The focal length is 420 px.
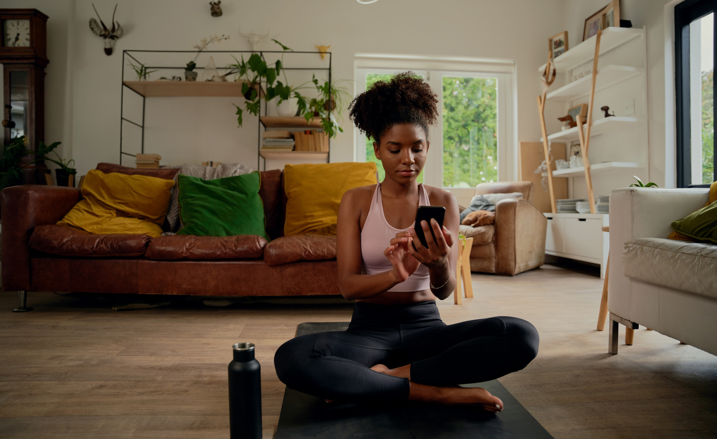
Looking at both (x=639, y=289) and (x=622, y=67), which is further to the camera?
(x=622, y=67)

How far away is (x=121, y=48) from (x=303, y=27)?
1.86 metres

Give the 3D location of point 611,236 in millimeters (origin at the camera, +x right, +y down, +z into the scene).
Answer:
(999, 68, 1664)

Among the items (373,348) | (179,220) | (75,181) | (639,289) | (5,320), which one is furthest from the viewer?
(75,181)

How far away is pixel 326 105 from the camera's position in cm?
411

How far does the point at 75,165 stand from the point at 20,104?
2.30 feet

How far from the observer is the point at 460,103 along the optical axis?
483 cm

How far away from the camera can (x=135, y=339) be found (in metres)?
1.76

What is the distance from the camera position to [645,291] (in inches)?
56.6

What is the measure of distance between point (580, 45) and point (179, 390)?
4.26m

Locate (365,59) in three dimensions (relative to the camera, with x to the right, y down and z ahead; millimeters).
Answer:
(73, -1767, 4648)

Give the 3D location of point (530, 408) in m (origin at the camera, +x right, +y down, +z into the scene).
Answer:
(0.47, 0.51, 1.15)

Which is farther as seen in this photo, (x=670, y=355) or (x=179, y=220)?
(x=179, y=220)

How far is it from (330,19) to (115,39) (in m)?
2.20

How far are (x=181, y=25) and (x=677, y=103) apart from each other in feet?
15.0

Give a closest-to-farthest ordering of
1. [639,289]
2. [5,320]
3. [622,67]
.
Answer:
1. [639,289]
2. [5,320]
3. [622,67]

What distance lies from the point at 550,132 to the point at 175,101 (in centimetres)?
405

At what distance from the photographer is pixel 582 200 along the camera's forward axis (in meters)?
3.96

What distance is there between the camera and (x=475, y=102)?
4840 mm

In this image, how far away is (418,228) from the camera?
91cm

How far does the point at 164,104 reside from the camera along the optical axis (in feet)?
14.4

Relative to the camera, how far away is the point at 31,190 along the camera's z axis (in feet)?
7.35

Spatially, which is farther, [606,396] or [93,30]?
[93,30]
